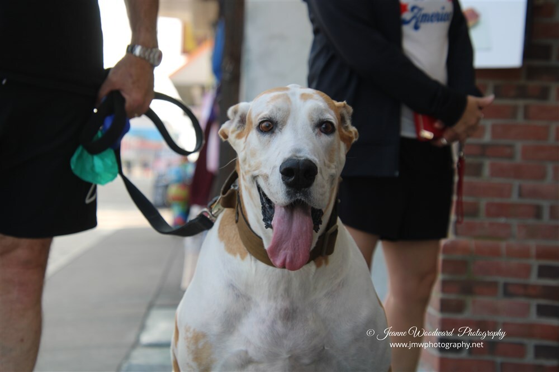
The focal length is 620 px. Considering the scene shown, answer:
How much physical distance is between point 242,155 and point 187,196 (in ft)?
16.6

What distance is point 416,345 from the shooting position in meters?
2.87

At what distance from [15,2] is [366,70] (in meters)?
1.35

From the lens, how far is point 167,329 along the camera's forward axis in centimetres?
478

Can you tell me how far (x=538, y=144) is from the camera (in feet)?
11.8

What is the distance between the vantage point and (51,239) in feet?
7.69

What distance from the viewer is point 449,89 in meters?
2.62

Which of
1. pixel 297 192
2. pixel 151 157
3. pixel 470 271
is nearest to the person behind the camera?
pixel 297 192

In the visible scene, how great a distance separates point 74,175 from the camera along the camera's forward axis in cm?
232

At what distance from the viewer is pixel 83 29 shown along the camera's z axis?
7.54ft

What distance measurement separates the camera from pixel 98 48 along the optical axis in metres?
2.38

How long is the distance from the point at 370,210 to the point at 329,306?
670 mm

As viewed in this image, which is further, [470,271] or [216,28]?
[216,28]

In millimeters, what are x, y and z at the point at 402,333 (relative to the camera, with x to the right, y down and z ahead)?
(564, 679, 2838)

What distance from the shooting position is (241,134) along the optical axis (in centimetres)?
230

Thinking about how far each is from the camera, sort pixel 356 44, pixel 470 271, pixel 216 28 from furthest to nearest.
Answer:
pixel 216 28 > pixel 470 271 > pixel 356 44

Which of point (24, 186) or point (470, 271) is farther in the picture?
point (470, 271)

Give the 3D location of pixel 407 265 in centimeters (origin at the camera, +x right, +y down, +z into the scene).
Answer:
(58, 36, 282)

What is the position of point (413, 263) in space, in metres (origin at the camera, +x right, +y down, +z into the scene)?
(0.61, 0.35, 2.81)

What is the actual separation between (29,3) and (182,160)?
20.1 ft

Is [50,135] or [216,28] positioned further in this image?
[216,28]

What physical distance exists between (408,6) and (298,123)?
952 mm

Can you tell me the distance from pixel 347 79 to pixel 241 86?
2.32 meters
